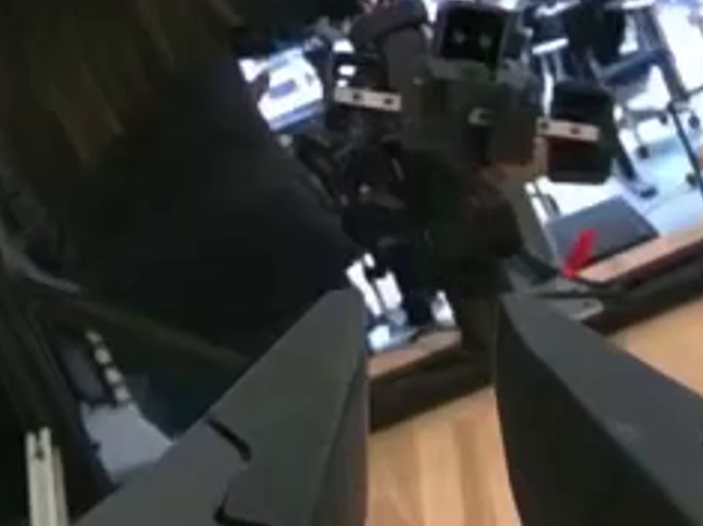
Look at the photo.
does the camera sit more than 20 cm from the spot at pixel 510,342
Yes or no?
No.
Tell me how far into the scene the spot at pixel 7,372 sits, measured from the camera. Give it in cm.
The distance between the lens and the spot at pixel 7,372 is 80.5 cm.
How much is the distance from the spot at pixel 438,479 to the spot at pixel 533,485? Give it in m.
The spot at pixel 438,479 and the spot at pixel 533,485 are 0.589 m apart.
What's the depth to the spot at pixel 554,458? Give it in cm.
The spot at pixel 554,458 appears at a camera distance of 9.0 cm.
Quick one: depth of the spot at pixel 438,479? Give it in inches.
The distance between the lens and the spot at pixel 438,479 is 26.4 in.
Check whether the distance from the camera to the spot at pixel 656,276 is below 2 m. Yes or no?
Yes.
